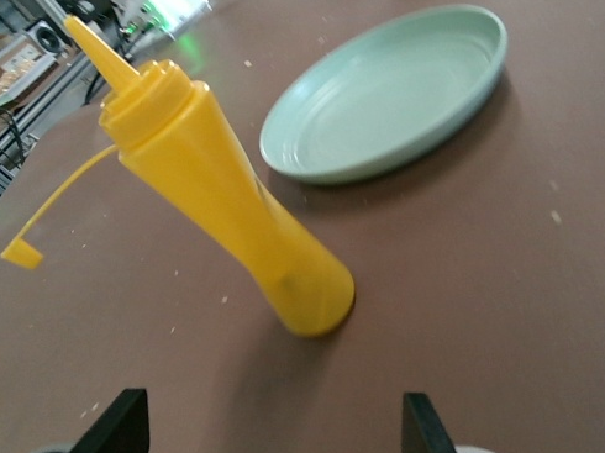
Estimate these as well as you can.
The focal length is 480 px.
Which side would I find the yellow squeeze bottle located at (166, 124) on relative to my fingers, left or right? left
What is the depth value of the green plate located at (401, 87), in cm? 38.1
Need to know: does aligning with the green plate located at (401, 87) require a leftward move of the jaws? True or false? false
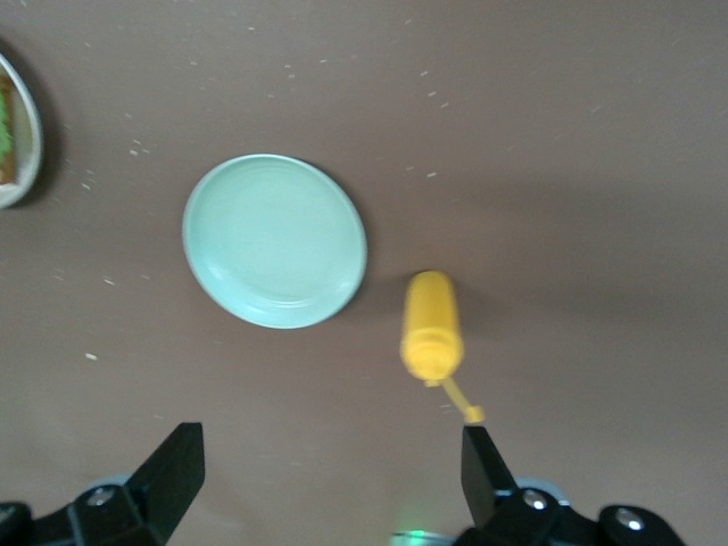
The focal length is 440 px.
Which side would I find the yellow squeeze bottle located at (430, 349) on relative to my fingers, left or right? right
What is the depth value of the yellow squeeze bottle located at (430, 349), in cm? 36.1
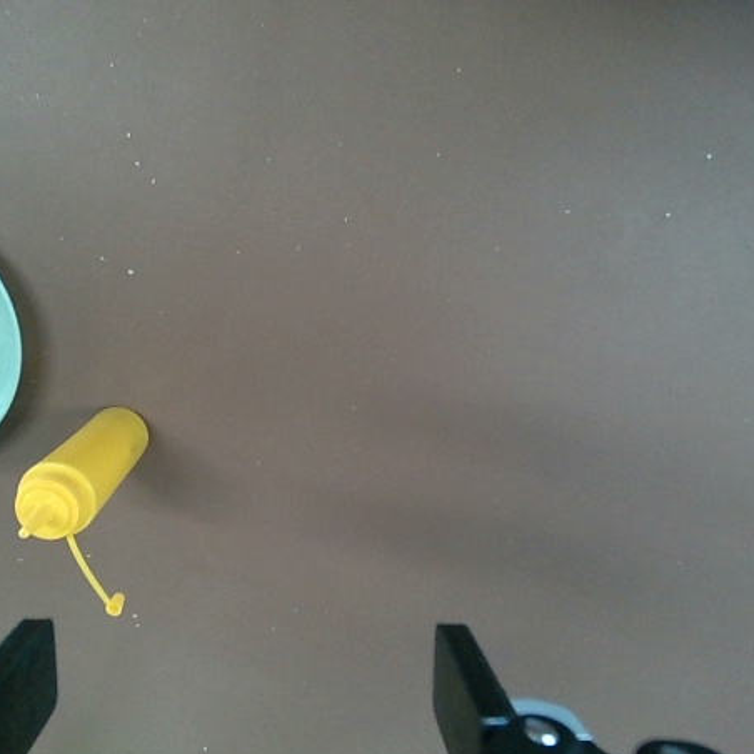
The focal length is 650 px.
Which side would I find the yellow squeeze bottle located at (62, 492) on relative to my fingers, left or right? left
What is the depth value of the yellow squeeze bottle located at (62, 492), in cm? 37.2
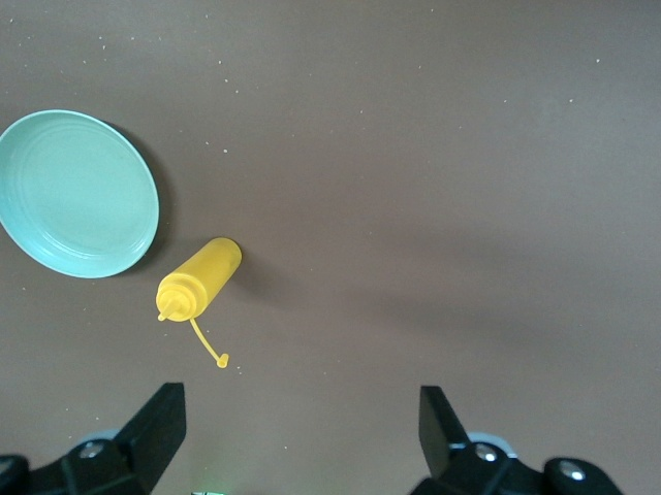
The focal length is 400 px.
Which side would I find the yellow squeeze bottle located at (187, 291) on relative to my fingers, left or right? left
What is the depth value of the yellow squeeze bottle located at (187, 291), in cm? 36.2
